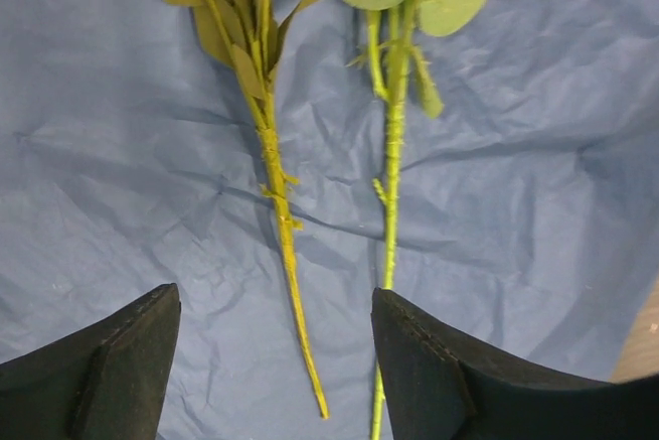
**Question:** Distance from the end of the fingers to the stem seen at (398, 49), please.
**Answer:** 11.8 centimeters

